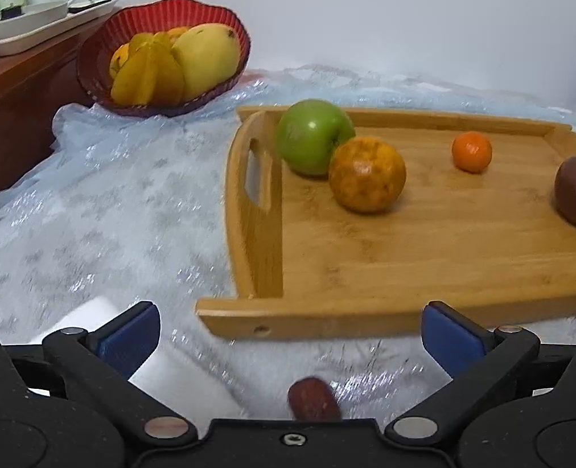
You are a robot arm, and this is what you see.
- From this vantage point, how far off is the surface at x=549, y=207?
- approx. 30.3 centimetres
- Are the camera and the surface at x=556, y=5 separated by more than 44 centimetres?
- yes
- What's the depth to the surface at x=536, y=261?
- approx. 25.6 centimetres
- Camera distance of the surface at x=528, y=163?
- approx. 36.0 centimetres
- For this image, is the camera closer to the surface at x=573, y=211 or not, when compared with the surface at x=210, y=326?
- no
- Tell me how far into the scene the surface at x=373, y=159 sits, measured from the camera.
- approx. 26.6 centimetres
- Measure the straight-line distance from the surface at x=573, y=211 to the surface at x=556, y=5.
- approx. 56.1 centimetres
